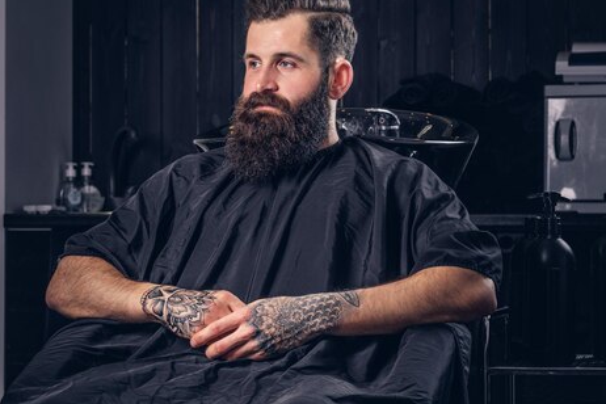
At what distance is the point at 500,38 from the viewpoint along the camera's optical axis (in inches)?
131

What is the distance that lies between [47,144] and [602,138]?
156cm

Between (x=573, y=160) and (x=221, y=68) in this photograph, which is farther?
(x=221, y=68)

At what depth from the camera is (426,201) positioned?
205 cm

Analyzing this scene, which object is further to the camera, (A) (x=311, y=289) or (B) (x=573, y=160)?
(B) (x=573, y=160)

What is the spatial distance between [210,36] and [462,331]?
1.77 m

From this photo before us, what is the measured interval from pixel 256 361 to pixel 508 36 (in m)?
1.78

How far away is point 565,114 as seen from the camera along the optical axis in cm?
290

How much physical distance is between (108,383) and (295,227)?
20.0 inches

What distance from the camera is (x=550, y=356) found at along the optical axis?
2269 mm

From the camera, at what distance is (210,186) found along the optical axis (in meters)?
2.24

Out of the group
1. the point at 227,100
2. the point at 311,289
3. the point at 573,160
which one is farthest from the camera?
the point at 227,100

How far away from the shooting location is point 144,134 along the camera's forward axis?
138 inches

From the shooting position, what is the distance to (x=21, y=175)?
3063mm

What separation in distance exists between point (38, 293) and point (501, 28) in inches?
60.6

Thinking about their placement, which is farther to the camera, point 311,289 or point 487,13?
point 487,13

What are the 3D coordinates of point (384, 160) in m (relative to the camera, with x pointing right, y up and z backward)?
(0.16, 0.08, -2.17)

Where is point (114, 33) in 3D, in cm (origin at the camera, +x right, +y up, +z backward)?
(-58, 52, -350)

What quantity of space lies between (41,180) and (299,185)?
126 cm

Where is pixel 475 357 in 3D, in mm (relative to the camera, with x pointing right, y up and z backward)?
(391, -352, -2542)

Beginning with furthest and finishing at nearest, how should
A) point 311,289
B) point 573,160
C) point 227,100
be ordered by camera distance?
point 227,100
point 573,160
point 311,289

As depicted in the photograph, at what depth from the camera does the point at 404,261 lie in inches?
80.2

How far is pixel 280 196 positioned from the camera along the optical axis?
7.12 ft
